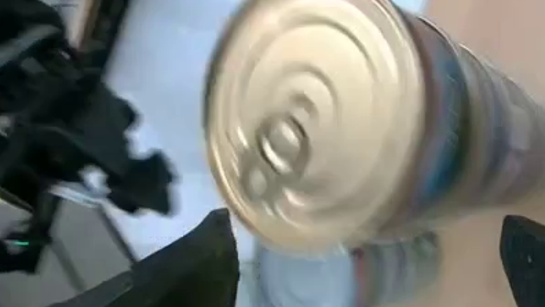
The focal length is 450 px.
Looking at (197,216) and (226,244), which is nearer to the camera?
(226,244)

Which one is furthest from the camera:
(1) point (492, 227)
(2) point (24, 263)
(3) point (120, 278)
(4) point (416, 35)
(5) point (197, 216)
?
(2) point (24, 263)

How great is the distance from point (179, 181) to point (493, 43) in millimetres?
487

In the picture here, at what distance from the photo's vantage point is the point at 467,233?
13.13 inches

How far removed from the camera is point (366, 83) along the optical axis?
12.2 centimetres

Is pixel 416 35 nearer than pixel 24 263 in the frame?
Yes

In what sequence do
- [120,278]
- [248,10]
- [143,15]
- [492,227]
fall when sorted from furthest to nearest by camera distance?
[143,15] → [492,227] → [248,10] → [120,278]

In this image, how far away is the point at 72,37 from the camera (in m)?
0.91

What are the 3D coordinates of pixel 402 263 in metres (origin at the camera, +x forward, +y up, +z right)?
(0.301, -0.077, 0.091)

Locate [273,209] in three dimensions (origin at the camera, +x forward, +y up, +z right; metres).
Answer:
(0.144, -0.018, 0.001)

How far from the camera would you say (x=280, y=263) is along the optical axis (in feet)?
0.97

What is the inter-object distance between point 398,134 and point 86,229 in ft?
2.81

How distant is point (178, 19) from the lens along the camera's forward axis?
0.69m

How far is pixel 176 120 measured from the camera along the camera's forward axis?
27.12 inches

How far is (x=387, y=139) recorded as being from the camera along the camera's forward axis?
11.9 centimetres

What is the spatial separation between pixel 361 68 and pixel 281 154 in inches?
1.49

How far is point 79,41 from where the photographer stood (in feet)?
2.88

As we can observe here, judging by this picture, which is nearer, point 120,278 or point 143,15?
point 120,278

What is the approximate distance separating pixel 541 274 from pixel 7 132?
1.226 feet

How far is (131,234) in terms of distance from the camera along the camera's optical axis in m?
0.77

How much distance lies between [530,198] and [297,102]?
24.0cm

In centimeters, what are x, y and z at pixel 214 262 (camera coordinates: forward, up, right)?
(8.9, -2.1, -1.1)

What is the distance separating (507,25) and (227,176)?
27.1 centimetres
